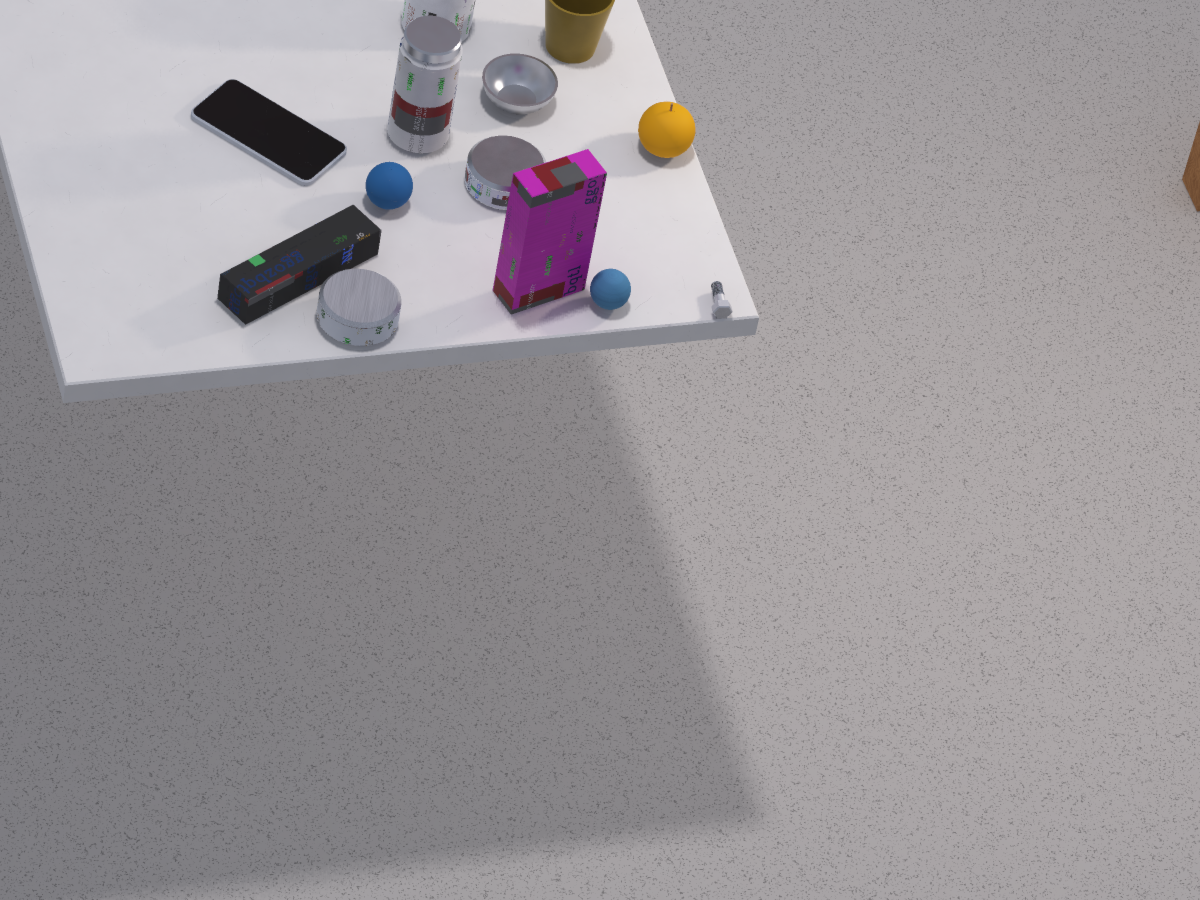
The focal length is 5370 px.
<question>Please tell me the depth of the can at [498, 167] as seen from the camera.
[A] 981 centimeters [B] 327 centimeters [C] 566 centimeters [D] 189 centimeters</question>
<answer>[C]</answer>
<question>i need the depth for the phone at [269, 132]
[A] 569 centimeters [B] 314 centimeters</question>
<answer>[A]</answer>
<question>Report the depth value at the surface at [348, 271].
[A] 257 centimeters [B] 553 centimeters</question>
<answer>[B]</answer>
<question>I'd like to know which is nearer the camera: the surface at [1038, 274] or the surface at [546, 14].
[A] the surface at [1038, 274] [B] the surface at [546, 14]</question>
<answer>[B]</answer>
<question>Compute the depth of the ball at [610, 289] in camera coordinates.
[A] 556 centimeters [B] 375 centimeters</question>
<answer>[A]</answer>
<question>I'd like to know the distance between the phone at [269, 132] and the can at [498, 167].
[A] 84 centimeters [B] 13 centimeters [C] 46 centimeters [D] 25 centimeters</question>
<answer>[D]</answer>
